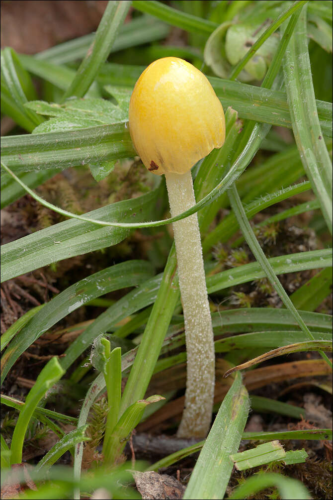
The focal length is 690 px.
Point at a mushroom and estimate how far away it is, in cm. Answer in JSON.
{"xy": [171, 153], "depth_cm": 11.7}
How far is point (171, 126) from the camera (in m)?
0.114
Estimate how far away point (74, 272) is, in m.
0.173
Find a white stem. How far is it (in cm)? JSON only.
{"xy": [193, 310], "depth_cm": 13.7}
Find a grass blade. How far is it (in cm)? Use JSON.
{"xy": [152, 336], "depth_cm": 13.9}
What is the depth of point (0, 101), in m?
0.174
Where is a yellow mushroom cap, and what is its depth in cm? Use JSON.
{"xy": [174, 116], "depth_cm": 11.4}
